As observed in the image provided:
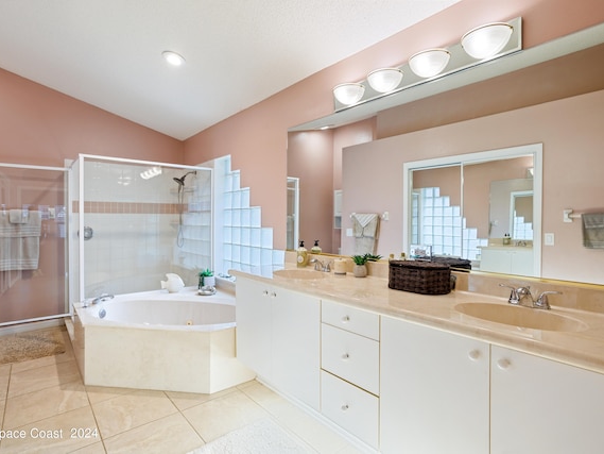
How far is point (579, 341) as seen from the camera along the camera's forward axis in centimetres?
101

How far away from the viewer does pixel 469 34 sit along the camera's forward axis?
1.61 metres

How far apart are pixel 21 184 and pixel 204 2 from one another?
2941 mm

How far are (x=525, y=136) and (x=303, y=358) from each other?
1.58m

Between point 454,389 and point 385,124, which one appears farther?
point 385,124

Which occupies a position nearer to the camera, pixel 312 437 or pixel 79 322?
pixel 312 437

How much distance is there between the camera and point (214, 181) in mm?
3706

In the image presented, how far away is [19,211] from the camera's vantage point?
3283 millimetres

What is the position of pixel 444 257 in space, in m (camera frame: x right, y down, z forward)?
(0.80, 0.17, 1.82)

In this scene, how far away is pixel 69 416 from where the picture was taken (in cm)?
195

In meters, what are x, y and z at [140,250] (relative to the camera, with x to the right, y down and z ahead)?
(-1.82, 0.26, 3.48)

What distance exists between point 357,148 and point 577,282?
4.59ft

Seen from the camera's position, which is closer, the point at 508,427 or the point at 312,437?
the point at 508,427

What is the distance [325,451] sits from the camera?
176cm

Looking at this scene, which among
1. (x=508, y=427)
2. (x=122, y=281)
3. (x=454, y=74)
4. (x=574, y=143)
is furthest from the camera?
(x=122, y=281)

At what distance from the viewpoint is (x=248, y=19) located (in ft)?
6.77

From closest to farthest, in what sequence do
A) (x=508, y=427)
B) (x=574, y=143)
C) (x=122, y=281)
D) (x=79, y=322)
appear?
(x=508, y=427), (x=574, y=143), (x=79, y=322), (x=122, y=281)

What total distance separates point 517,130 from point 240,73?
82.2 inches

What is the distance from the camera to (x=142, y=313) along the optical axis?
3097 mm

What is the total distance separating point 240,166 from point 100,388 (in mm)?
2302

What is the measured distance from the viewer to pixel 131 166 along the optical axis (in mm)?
3308

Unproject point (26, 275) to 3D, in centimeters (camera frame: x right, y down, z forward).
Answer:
(-308, 54, 339)

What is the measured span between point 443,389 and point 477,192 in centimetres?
100
